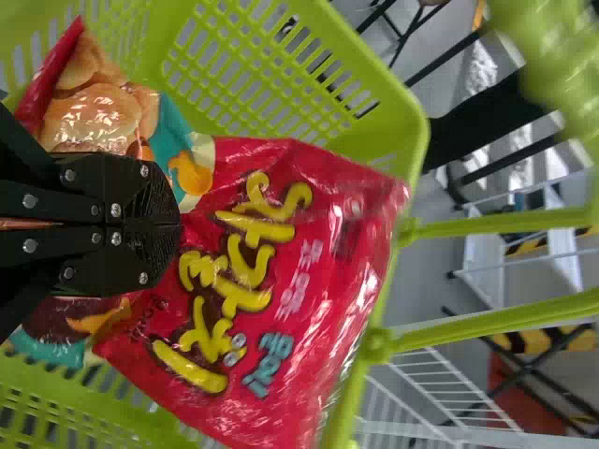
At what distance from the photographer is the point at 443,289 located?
1.941 m

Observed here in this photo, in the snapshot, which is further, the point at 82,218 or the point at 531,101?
the point at 531,101

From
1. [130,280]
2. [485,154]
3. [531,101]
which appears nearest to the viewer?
[130,280]

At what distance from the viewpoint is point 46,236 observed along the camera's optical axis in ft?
0.320

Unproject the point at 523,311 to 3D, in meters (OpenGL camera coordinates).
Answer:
(0.096, -0.039, -0.160)

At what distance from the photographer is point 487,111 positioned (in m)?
1.856

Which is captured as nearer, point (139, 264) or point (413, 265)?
point (139, 264)

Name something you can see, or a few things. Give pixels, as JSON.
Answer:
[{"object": "red snack bag", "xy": [289, 272]}]

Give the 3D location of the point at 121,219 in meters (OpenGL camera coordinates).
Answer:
(-0.062, 0.001, -0.126)

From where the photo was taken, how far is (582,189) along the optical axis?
229.3 cm

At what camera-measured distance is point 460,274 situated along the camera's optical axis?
2.009 m

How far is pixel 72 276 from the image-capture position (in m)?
0.109

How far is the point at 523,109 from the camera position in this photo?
1756 millimetres

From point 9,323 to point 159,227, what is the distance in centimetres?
5.9

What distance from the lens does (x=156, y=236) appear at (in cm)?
14.5

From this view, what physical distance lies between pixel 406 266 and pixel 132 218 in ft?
5.885

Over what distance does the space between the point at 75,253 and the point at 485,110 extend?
209.3 centimetres

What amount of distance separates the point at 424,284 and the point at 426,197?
0.555 metres
